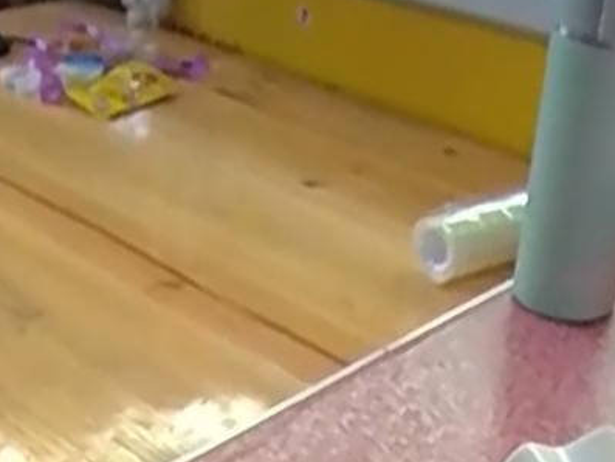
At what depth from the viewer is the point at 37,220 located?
82.3cm

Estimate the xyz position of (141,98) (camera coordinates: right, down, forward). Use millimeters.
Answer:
(-153, -122, 1032)

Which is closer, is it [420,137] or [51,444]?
[51,444]

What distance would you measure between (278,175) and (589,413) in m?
0.39

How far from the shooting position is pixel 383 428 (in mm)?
598

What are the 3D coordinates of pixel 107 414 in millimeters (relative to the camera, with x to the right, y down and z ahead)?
(-127, 117, 704)

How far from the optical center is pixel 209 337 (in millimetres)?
703

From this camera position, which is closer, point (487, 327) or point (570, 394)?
point (570, 394)

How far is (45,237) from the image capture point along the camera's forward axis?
805 millimetres

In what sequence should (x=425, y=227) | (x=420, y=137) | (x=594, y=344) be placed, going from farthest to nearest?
(x=420, y=137) → (x=425, y=227) → (x=594, y=344)

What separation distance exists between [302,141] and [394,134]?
89 mm

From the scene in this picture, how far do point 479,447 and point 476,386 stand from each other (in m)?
0.05

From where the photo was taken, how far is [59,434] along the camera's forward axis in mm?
694

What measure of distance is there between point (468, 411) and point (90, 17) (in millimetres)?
759

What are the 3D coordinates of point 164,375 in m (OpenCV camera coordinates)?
(-0.091, 0.093, 0.708)

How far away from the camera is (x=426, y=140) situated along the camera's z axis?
1011mm

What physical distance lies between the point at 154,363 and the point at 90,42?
0.52 meters

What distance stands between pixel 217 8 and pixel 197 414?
1.869ft

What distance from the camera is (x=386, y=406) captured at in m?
0.61

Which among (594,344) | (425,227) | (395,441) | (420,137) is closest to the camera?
(395,441)

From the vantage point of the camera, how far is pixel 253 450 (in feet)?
1.88

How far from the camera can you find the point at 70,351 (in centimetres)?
69.4
